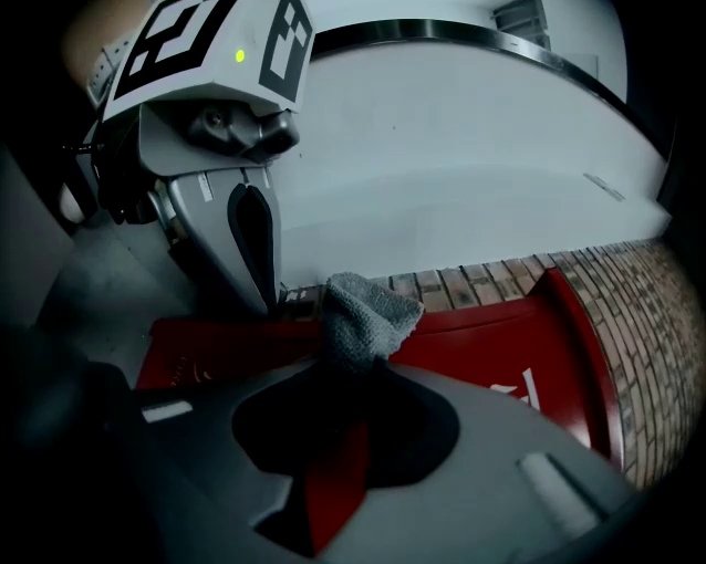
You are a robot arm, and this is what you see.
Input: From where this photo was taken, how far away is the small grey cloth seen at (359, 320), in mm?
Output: 97 mm.
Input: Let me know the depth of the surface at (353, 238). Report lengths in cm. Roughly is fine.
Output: 33 cm.
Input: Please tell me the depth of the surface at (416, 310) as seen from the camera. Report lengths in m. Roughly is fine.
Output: 0.11 m.
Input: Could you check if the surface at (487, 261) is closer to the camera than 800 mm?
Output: Yes.
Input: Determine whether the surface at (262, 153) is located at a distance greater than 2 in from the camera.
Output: Yes.
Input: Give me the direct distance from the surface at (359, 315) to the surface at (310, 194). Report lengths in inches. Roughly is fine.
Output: 16 in.
